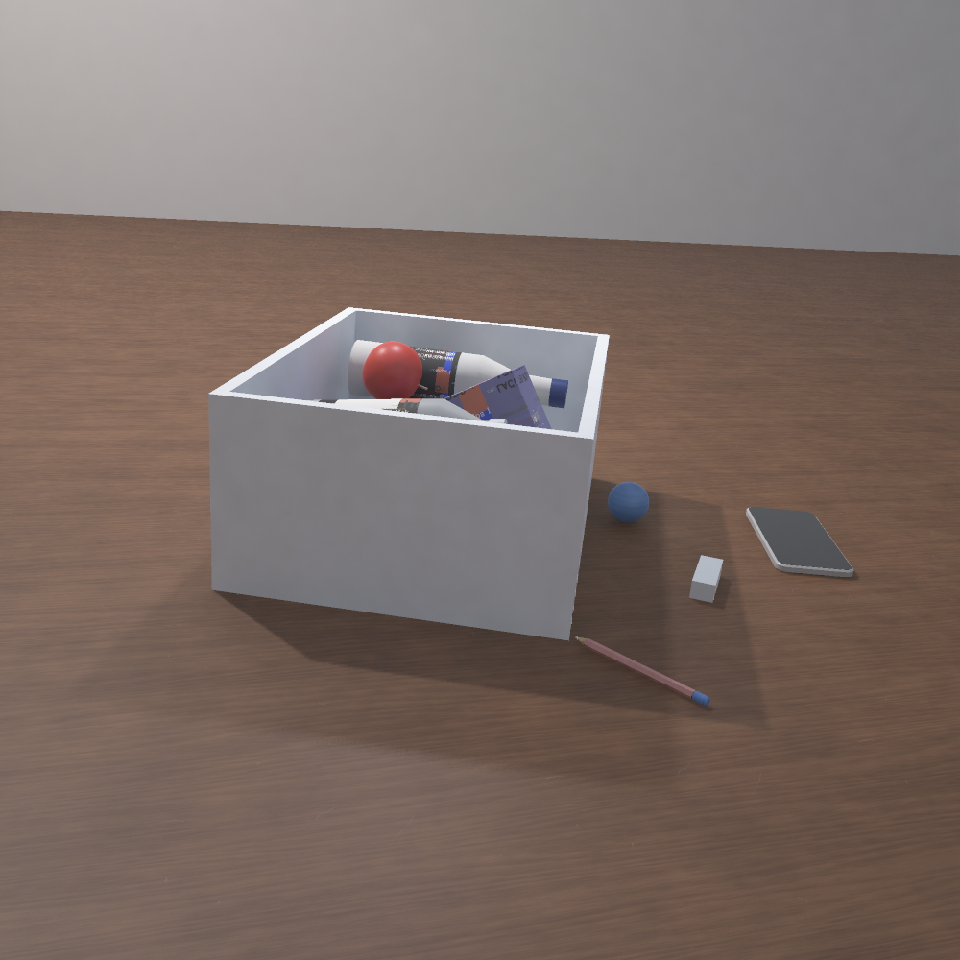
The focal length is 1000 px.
Need depth of the ball seen at (628, 502) from the camera. Approximately 1024 millimetres
does the block seen at (706, 579) sit further than 500 millimetres away from the lens Yes
Please estimate how far the ball seen at (628, 502) lies from the pencil seen at (645, 671). Approximately 297 millimetres
Farther one, the pencil seen at (645, 671) or the spot at (634, 468)? The spot at (634, 468)
Could you check which is nearer to the camera, the spot at (352, 303) or the phone seen at (798, 542)? The phone seen at (798, 542)
closer one? the spot at (386, 396) / the spot at (615, 180) The spot at (386, 396)
If you measured from the camera, would the spot at (455, 373) or the spot at (316, 467) be closer? The spot at (316, 467)
